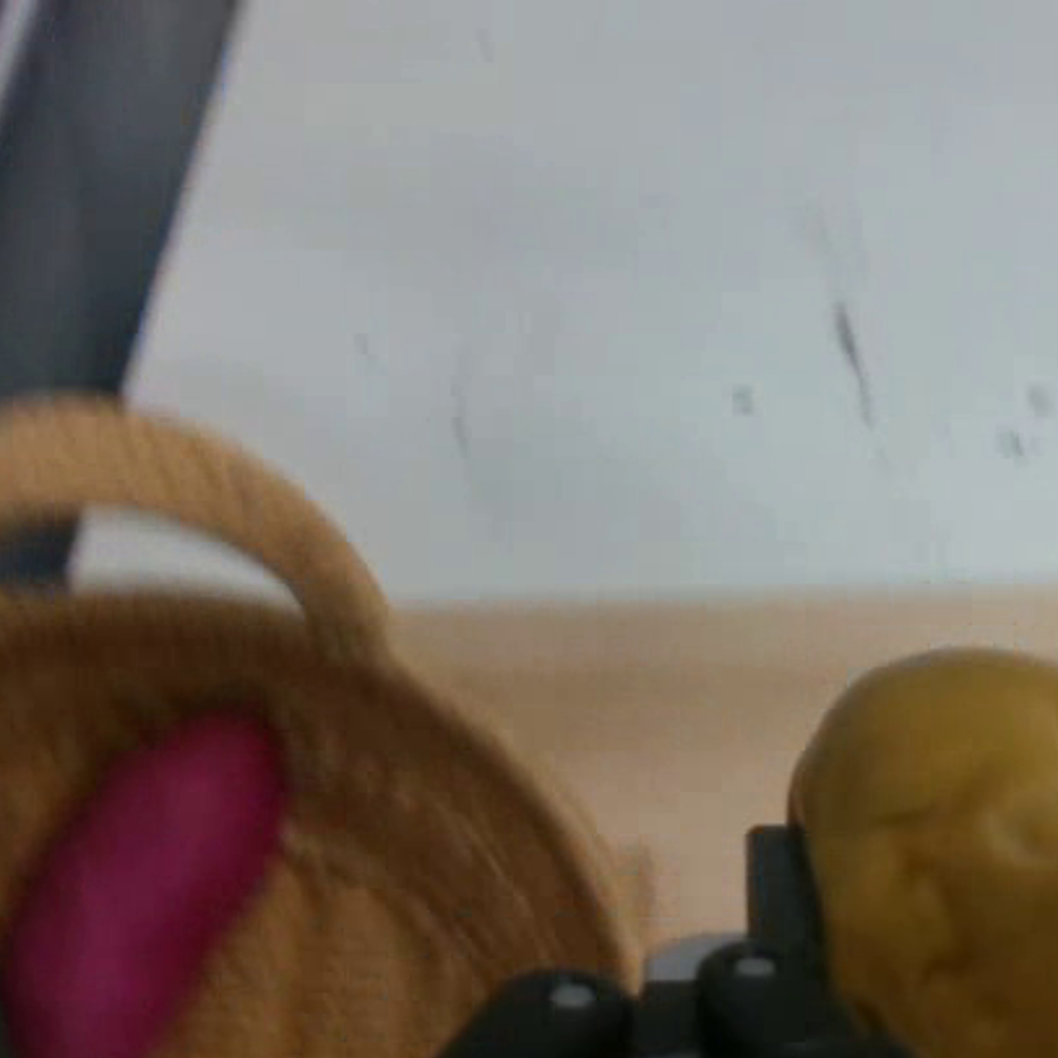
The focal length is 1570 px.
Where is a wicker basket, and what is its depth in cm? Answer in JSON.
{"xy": [410, 915], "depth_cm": 38.2}
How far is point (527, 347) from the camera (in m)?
0.465
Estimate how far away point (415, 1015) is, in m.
0.375
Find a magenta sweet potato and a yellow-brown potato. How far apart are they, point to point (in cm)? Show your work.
Magenta sweet potato: pixel (134, 915), depth: about 35.5 cm
Yellow-brown potato: pixel (1007, 887), depth: about 15.0 cm
Offset in the image plane: about 16.4 cm
Depth offset = 35.5 - 15.0 = 20.5 cm
Total distance = sqrt(offset in the image plane^2 + depth offset^2) = sqrt(16.4^2 + 20.5^2) = 26.3 cm
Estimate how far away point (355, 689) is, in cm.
35.0
